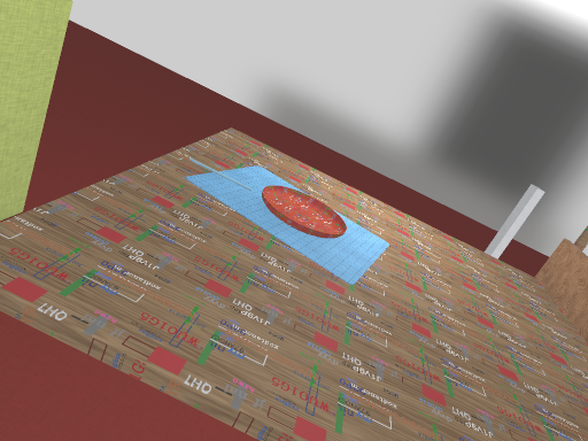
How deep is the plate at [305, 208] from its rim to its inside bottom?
23 millimetres
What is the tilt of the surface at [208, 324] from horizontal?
0°
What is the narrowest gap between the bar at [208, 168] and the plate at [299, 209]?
32 millimetres
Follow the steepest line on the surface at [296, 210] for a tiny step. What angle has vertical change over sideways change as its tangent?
0°
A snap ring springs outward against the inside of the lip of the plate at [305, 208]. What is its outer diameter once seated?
216 millimetres
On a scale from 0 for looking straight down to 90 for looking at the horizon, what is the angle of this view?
69°
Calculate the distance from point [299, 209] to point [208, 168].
243 millimetres
